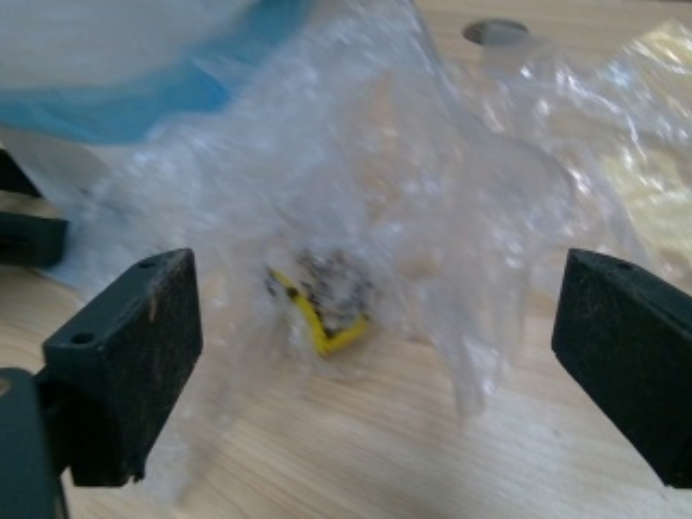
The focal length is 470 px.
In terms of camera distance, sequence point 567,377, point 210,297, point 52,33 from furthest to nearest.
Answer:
point 210,297 → point 567,377 → point 52,33

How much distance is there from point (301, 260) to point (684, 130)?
0.724ft

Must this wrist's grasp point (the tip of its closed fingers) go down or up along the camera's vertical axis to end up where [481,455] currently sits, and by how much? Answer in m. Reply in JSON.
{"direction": "down", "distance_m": 0.060}

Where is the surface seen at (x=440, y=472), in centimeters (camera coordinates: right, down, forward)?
(3.2, 7.2, 15.8)

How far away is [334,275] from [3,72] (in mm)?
133

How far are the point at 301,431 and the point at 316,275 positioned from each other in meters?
0.06

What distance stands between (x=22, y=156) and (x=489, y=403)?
0.780 ft

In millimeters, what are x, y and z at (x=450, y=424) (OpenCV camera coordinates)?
(37, 59, 168)

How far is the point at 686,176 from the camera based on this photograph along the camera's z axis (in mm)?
233

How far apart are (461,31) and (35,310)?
35.5cm

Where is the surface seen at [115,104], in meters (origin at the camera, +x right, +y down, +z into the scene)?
(-0.086, -0.058, 0.173)

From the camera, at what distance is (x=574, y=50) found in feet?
1.11

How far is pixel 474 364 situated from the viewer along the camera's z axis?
0.18m

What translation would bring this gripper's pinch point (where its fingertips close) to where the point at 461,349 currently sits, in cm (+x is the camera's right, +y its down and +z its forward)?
(3.9, 2.9, 7.6)

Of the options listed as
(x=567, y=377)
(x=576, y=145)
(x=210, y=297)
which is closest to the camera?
(x=567, y=377)

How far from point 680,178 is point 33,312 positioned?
321 millimetres

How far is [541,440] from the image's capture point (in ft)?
0.53

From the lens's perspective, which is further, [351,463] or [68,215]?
[68,215]

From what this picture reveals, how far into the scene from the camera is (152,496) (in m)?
0.16

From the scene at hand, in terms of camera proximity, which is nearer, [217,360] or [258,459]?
[258,459]

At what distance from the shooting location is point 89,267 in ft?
0.73

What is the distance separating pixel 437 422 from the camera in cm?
17.0

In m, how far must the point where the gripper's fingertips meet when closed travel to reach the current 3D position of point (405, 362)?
0.08

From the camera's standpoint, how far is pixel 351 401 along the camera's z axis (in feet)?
0.58

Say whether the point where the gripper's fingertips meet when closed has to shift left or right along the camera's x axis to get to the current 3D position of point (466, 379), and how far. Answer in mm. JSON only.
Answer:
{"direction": "right", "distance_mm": 39}

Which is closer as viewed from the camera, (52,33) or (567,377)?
(52,33)

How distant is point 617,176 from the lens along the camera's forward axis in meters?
0.23
